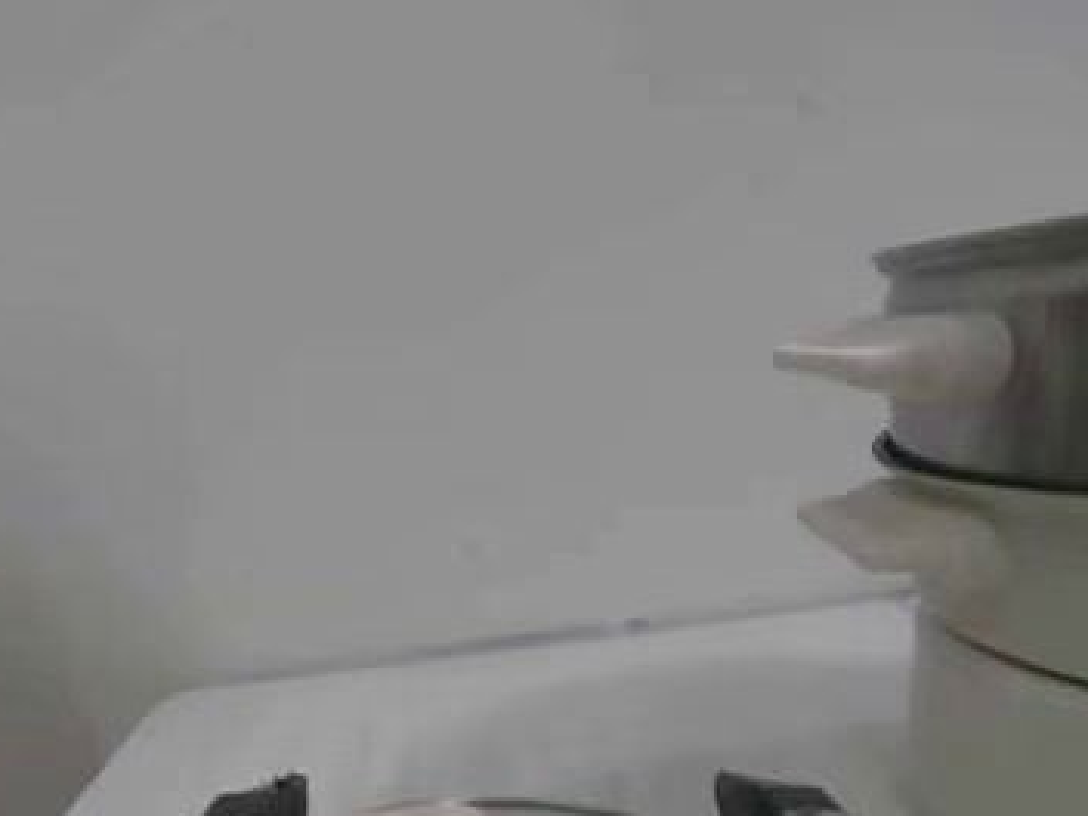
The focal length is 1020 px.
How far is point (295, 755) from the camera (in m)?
0.549
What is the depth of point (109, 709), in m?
0.705
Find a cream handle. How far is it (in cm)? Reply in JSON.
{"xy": [935, 360], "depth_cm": 29.4}
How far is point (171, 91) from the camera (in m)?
0.619
